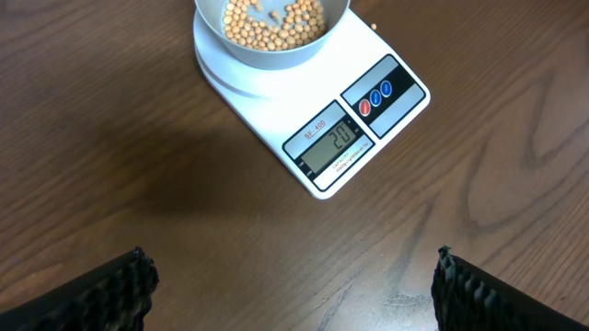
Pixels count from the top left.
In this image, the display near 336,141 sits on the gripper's right.
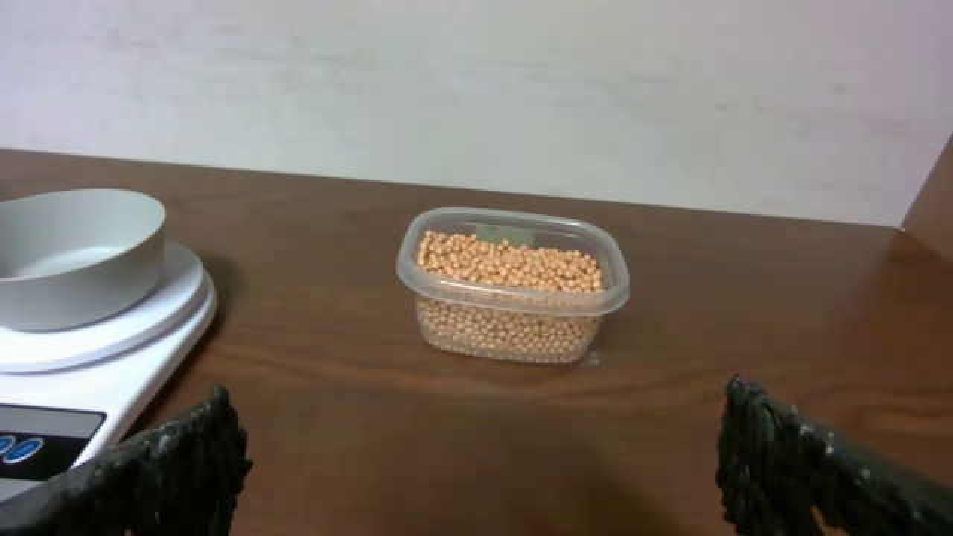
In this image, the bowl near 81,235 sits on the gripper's left.
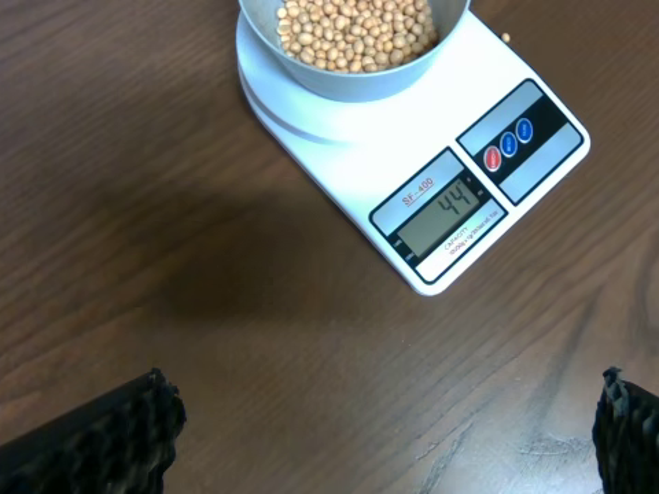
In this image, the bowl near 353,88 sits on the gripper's left.
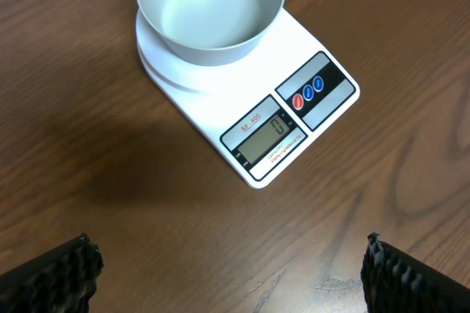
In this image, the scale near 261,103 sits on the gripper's right.
